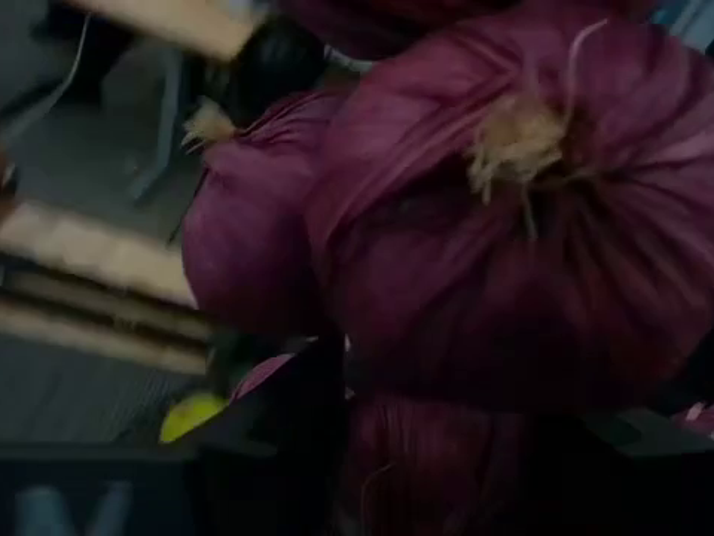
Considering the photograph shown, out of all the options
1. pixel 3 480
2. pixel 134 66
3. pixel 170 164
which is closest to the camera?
pixel 3 480

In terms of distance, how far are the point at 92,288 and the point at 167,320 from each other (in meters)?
0.113

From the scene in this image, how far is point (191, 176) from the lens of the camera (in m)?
2.555

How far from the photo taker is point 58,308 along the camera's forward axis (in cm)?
64.4

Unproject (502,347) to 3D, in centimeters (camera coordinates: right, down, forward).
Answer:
(2.0, 1.1, 6.6)

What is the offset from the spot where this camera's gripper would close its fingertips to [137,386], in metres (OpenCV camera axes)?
(-0.283, 0.126, 0.490)

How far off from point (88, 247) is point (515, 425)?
2.612 ft

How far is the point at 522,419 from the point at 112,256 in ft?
2.563

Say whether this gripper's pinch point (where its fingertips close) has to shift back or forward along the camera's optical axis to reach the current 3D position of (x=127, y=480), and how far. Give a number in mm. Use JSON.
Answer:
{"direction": "back", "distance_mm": 75}

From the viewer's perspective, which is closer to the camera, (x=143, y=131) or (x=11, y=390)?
(x=11, y=390)

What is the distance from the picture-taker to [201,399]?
490mm

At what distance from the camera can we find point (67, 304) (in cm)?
65.5

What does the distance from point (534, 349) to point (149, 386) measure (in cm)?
62.3

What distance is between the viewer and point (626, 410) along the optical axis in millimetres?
67

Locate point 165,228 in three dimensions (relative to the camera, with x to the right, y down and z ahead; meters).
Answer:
(-0.859, -0.177, 2.201)

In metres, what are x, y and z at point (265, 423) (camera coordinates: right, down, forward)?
(-0.012, 0.021, 0.064)

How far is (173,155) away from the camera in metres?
2.517

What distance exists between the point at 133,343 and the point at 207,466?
0.674m

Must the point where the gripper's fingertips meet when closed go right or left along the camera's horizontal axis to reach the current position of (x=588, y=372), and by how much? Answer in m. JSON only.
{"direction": "right", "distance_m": 0.018}

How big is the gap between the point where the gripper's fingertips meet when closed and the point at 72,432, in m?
0.556

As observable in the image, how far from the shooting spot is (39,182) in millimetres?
2136

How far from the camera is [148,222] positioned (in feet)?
7.162

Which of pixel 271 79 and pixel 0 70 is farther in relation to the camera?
pixel 0 70

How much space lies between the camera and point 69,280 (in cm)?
68.5

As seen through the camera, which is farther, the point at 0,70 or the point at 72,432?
the point at 0,70

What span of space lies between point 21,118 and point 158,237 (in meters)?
1.028

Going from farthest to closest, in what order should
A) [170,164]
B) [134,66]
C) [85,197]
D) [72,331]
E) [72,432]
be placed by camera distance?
[134,66] > [170,164] > [85,197] > [72,331] > [72,432]
